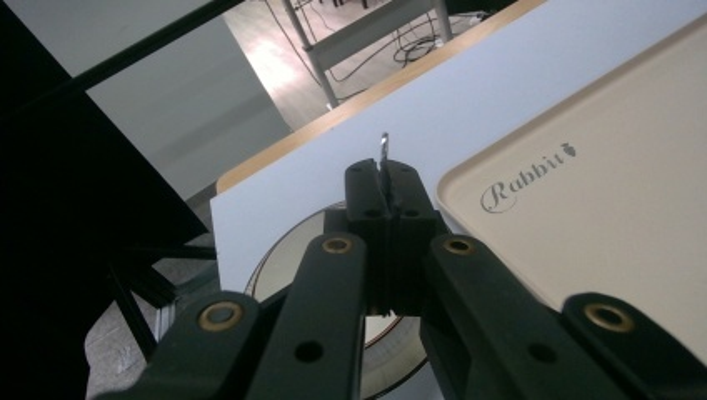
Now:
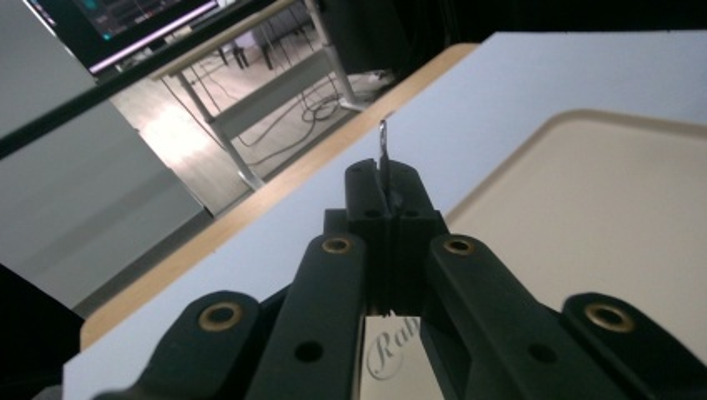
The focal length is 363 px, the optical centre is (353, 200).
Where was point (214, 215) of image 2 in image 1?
hidden
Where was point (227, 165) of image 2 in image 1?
[316, 98]
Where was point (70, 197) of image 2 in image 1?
[185, 107]
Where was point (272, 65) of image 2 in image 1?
[368, 4]
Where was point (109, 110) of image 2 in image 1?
[223, 29]
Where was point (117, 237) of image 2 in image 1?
[218, 149]
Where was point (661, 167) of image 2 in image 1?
out of view
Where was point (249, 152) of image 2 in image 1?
[338, 87]
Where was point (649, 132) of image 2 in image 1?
out of view
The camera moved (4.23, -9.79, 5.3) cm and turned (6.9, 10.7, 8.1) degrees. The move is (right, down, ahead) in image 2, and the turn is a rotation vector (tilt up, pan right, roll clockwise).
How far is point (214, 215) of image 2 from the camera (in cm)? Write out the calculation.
Match in image 1: hidden, so can't triangulate
Depth by eye ≈ 199.5 cm
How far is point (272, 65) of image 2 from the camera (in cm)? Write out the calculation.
Match in image 1: (368, 4)
Lens distortion: small
Without the rotation = (368, 4) rotated by (-6.9, -10.7, -8.1) degrees = (277, 59)
Shift in y = 59 − 65 = -6 px, too small to triangulate
Depth by eye ≈ 352.4 cm
